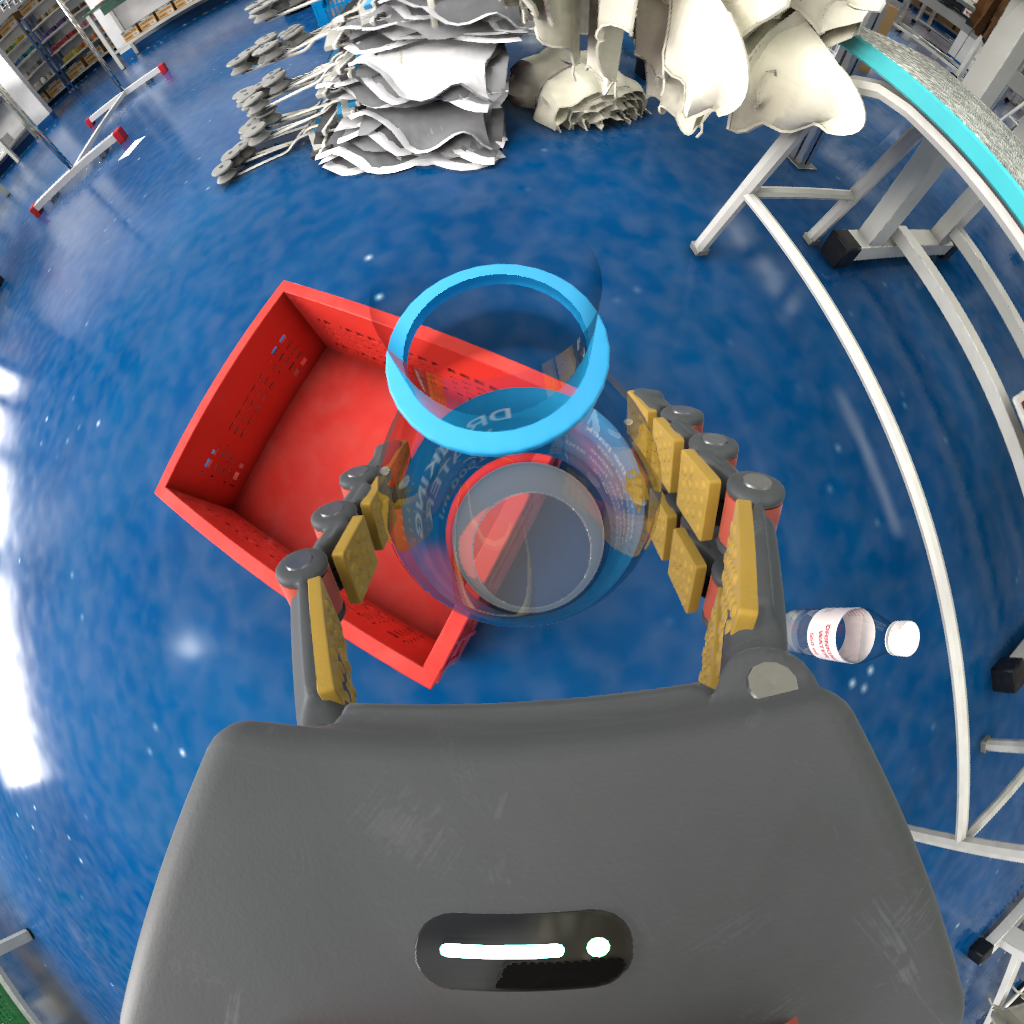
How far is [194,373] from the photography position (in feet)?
2.16

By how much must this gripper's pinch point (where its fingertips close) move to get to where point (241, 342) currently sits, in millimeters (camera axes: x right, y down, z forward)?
(-344, -196, 307)

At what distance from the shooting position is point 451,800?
41 millimetres

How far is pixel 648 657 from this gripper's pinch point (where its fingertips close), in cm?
45.0

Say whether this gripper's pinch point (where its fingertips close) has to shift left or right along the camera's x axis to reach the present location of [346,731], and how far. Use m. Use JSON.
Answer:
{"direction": "left", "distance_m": 0.024}

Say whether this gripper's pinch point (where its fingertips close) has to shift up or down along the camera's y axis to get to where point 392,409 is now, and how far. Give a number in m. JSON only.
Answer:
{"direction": "up", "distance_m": 0.125}

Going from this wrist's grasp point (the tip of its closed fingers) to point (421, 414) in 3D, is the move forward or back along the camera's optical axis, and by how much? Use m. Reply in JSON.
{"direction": "back", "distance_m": 0.106}

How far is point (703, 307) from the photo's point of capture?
24.59 inches

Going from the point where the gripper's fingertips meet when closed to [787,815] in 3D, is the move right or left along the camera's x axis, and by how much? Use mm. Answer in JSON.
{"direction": "right", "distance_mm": 26}

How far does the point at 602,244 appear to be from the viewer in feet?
2.15

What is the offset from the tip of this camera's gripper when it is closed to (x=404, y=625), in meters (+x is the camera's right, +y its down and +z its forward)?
(-0.133, 0.155, 0.360)

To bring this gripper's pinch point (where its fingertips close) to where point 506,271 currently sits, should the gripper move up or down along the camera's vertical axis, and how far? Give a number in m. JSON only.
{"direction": "up", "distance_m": 0.022}

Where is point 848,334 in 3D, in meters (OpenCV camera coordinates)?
(0.408, -0.215, 0.415)

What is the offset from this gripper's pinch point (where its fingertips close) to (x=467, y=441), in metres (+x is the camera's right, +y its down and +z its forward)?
(-0.009, 0.007, -0.107)

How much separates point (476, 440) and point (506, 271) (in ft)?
0.10

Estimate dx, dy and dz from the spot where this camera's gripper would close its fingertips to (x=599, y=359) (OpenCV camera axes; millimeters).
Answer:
(10, -5, -105)

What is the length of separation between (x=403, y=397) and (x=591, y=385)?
27 mm

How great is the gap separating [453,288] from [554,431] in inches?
1.24

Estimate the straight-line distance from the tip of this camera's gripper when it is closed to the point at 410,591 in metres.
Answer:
0.42

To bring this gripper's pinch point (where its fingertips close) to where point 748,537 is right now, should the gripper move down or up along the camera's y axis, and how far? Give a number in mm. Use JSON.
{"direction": "down", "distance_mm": 22}
